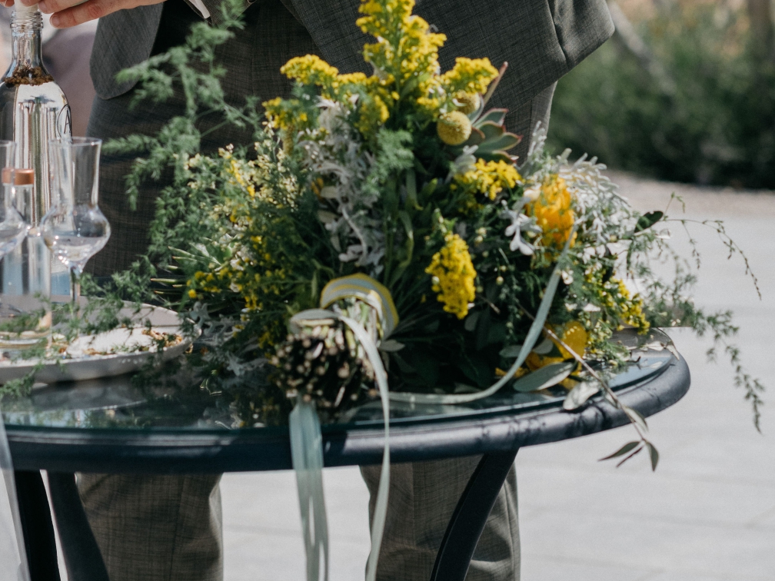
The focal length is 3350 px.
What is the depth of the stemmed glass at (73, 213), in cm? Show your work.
Opposite edges: (60, 139), (76, 306)
Actual size ≈ 14.3 cm
Size in pixels = √((76 - 60)² + (306 - 139)²) = 168 px
Distance from the camera = focal length · actual size / size in pixels = 3350 · 14.3 / 168 = 285.1 cm
